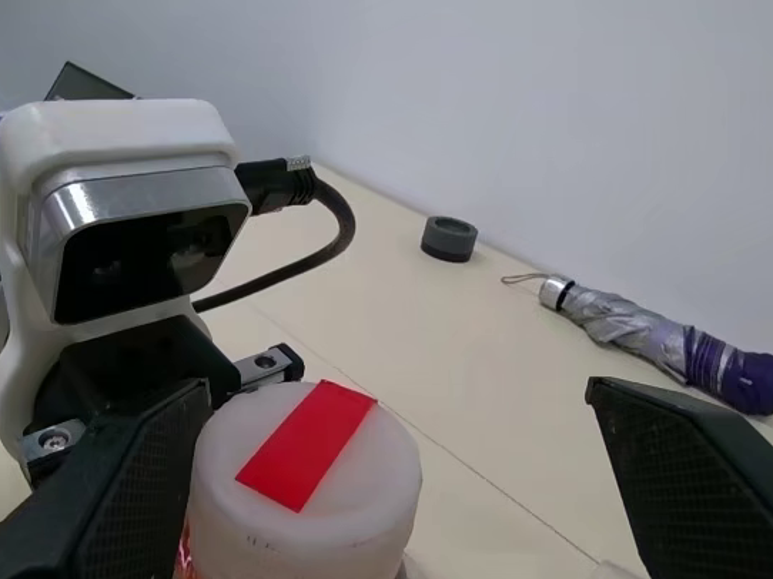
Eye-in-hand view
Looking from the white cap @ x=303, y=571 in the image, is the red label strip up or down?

up

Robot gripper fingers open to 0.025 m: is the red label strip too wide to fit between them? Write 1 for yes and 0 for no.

0

